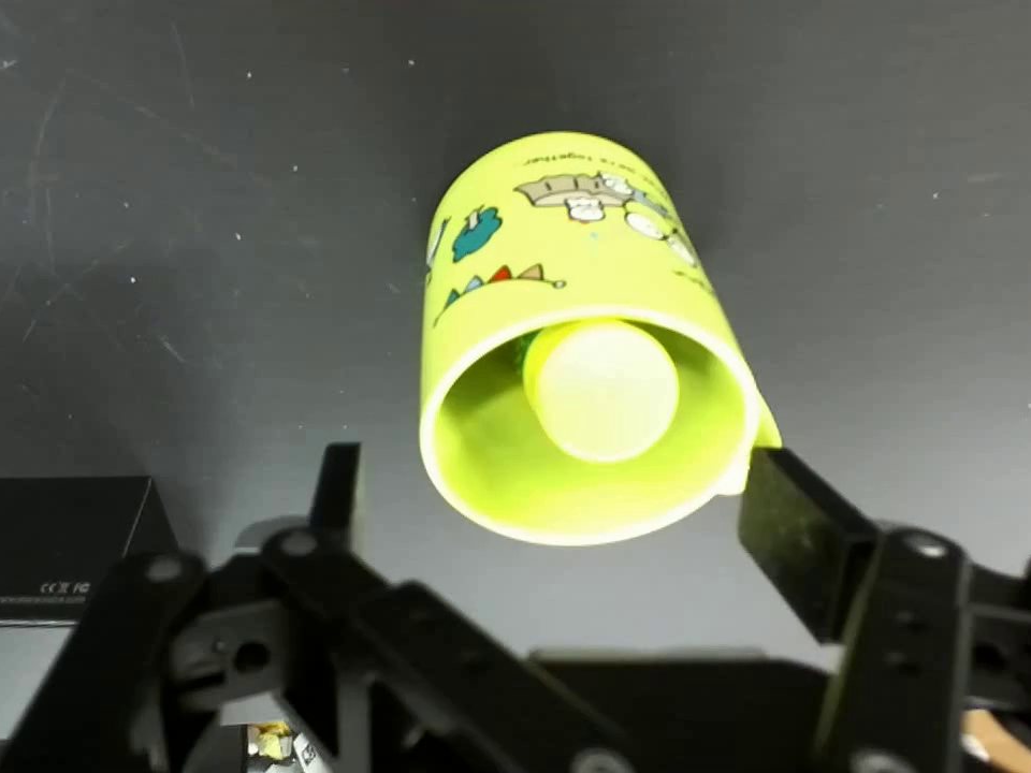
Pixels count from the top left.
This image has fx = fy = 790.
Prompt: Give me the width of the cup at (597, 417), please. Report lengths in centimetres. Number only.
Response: 8.0

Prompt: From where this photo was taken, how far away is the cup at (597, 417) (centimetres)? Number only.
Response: 17.4

